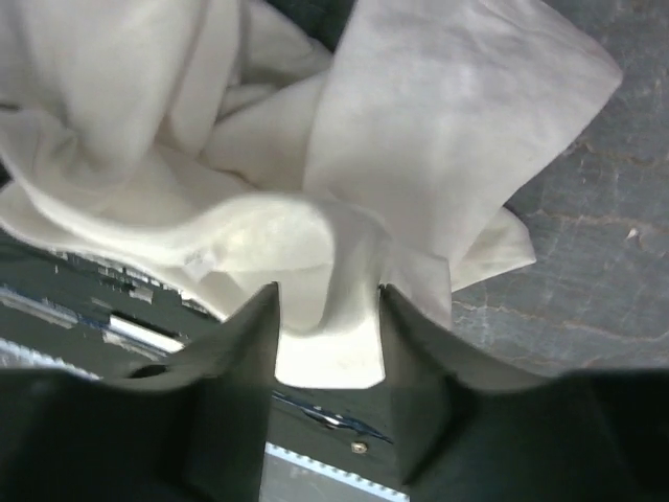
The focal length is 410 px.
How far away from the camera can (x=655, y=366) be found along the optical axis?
0.264 metres

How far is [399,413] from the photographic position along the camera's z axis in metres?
0.101

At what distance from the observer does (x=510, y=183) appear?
212 millimetres

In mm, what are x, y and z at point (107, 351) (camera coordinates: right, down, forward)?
(-188, 83, 336)

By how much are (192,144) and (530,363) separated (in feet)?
0.831

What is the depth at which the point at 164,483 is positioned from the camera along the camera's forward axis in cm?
5.2

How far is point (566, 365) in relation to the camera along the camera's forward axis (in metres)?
0.274

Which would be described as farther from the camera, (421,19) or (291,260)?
(421,19)

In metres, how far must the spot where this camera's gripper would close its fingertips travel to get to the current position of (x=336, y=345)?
0.025

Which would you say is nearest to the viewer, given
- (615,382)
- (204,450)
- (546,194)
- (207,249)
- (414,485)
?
(615,382)

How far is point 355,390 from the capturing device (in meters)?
0.309

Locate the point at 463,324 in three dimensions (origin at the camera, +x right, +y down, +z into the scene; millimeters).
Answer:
(87, 49, 275)

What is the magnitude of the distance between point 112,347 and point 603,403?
369mm

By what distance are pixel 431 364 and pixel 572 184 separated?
19.9cm

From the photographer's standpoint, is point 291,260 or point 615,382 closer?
point 615,382

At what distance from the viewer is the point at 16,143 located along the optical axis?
155mm

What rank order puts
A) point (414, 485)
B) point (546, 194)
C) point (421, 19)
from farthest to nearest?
point (546, 194), point (421, 19), point (414, 485)

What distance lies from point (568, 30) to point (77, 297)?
0.369 metres

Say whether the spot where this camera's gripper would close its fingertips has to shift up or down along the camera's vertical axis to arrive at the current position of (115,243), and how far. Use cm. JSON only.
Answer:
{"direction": "up", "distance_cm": 2.0}

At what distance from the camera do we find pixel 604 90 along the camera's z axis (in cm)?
19.0

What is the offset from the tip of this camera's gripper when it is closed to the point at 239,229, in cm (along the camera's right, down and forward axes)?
(-3.4, -2.5, 0.5)

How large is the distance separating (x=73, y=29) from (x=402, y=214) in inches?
6.49

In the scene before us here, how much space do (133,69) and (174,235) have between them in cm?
7.1

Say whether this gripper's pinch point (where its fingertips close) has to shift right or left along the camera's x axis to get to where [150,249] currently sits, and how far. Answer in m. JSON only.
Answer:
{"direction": "left", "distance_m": 0.070}

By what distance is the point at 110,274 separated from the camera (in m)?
0.308

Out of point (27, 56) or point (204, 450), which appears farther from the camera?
point (27, 56)

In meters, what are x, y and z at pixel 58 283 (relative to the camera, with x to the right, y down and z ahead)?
(-0.218, 0.025, 0.319)
